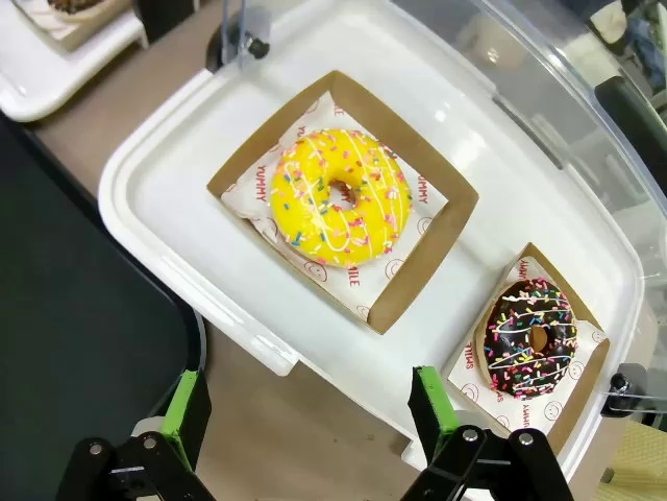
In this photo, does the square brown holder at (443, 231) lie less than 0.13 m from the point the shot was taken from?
no
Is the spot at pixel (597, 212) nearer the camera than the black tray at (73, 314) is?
no
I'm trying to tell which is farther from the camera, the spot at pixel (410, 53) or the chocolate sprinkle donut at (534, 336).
spot at pixel (410, 53)
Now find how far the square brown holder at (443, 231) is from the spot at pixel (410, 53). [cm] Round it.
18
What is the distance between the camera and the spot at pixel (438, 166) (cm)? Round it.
27
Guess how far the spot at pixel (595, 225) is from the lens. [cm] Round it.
32
